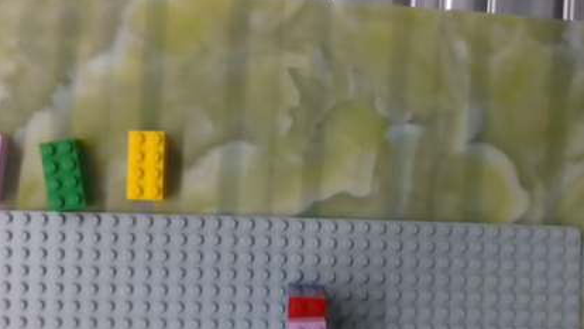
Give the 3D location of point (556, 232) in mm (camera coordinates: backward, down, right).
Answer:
(-308, 33, 130)

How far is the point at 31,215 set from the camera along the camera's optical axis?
30.3cm

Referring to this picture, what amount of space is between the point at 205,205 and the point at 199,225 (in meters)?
0.010

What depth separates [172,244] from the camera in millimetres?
304

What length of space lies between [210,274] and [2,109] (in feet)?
0.409

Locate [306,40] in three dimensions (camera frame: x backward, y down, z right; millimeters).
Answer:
(-312, -61, 7)

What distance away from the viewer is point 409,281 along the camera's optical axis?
30.5 cm

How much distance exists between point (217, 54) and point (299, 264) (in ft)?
0.357

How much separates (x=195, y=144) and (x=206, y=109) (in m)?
0.018

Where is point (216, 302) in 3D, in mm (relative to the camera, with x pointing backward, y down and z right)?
(-303, 66, -36)

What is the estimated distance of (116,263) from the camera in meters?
0.303

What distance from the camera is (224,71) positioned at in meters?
0.310

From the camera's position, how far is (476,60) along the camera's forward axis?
1.026 ft

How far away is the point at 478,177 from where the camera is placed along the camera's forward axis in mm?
310

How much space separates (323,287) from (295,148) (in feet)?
0.222

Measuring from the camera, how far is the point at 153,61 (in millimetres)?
309

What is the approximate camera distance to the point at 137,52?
1.015 feet

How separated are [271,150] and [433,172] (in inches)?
3.16
